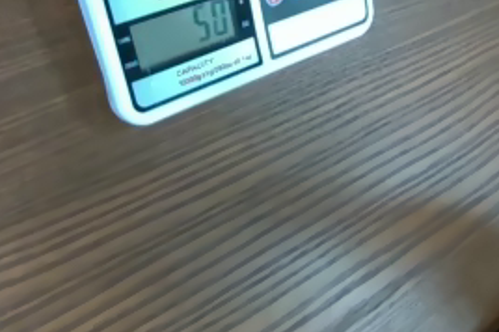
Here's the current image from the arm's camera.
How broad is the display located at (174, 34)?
0.020 metres
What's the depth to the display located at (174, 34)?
0.256 metres
